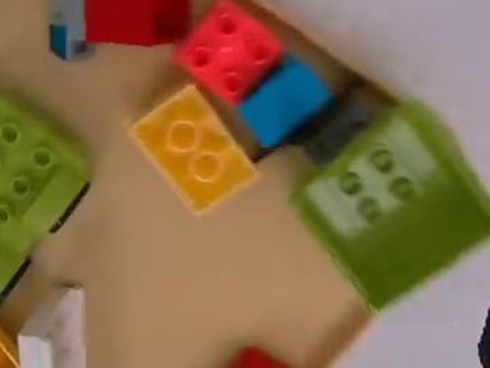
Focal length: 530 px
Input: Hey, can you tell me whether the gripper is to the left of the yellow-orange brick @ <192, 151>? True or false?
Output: false
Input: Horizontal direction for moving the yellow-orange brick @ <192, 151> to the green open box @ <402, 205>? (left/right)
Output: right
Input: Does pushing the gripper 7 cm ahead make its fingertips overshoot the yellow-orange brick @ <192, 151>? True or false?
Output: false
